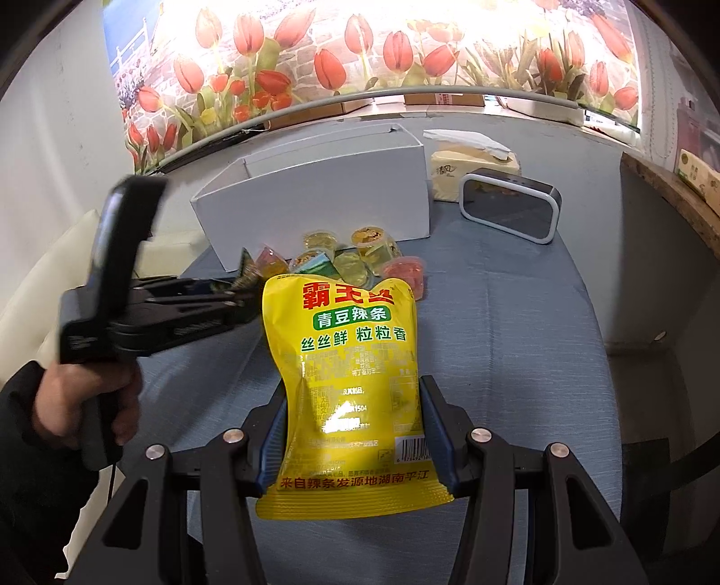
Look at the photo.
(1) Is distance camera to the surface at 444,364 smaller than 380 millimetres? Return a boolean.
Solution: true
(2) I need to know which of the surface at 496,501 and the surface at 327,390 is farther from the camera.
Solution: surface at 327,390
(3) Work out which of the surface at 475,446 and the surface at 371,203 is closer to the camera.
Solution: surface at 475,446
